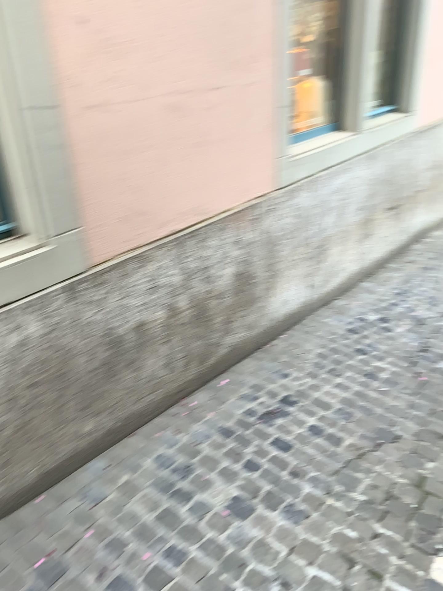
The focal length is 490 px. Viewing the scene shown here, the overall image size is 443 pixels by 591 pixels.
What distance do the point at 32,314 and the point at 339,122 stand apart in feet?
8.68

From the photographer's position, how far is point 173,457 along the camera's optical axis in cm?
217

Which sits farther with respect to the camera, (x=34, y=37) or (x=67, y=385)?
(x=67, y=385)

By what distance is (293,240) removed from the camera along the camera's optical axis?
3189 millimetres

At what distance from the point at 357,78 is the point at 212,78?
1565 millimetres

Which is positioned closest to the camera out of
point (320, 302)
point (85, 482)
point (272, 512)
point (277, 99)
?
point (272, 512)

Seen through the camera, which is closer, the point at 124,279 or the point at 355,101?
the point at 124,279

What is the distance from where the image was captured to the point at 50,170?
174 cm

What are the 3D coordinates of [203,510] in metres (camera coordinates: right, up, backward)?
(-0.07, -0.86, -1.90)

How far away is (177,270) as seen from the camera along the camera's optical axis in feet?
7.77

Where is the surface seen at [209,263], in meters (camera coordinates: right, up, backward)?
(-0.06, 0.14, -2.57)

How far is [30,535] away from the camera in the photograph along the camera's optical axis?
1776mm

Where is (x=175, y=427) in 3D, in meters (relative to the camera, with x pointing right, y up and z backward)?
(-0.22, -0.67, -2.37)

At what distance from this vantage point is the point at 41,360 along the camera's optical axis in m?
1.83

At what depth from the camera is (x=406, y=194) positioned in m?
4.21

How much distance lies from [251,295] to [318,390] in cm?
67

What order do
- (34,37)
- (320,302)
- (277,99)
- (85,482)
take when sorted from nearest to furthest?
(34,37)
(85,482)
(277,99)
(320,302)

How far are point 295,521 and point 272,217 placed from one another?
171 centimetres

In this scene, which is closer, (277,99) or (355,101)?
(277,99)

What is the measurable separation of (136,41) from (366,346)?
2242mm

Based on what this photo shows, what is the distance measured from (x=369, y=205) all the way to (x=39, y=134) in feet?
9.81

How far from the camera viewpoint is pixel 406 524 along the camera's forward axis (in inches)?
73.8

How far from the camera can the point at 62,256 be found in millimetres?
1830
